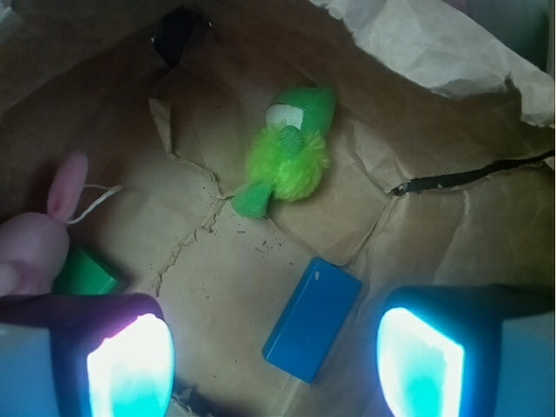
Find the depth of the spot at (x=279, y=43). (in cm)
About 14.8 cm.
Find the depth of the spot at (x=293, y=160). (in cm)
About 14.0 cm.
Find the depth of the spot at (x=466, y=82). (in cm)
About 7.4 cm.
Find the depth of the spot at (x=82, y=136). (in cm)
About 15.4 cm.
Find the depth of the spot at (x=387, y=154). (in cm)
About 16.2 cm.
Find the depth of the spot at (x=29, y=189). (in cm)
About 14.0 cm.
